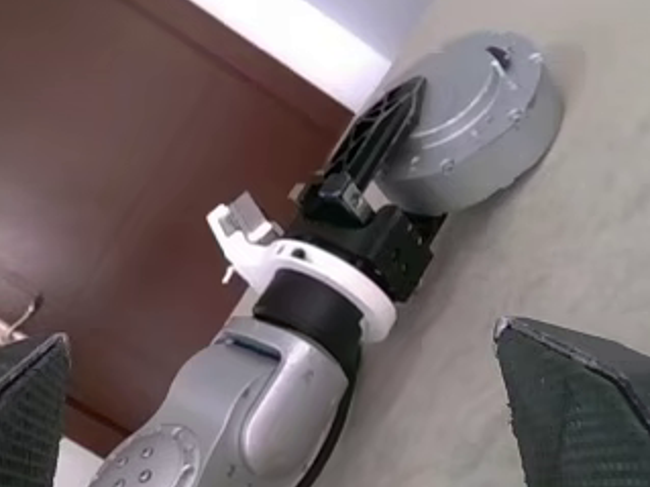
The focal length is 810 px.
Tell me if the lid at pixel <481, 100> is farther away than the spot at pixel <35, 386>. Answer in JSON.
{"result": true}
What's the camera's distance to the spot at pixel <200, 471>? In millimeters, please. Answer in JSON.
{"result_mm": 279}
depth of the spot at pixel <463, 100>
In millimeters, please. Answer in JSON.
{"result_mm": 343}
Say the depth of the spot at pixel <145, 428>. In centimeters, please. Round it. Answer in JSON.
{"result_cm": 31}
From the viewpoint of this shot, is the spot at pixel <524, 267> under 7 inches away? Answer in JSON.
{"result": false}
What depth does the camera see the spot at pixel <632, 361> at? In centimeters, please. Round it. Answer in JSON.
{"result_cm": 8}
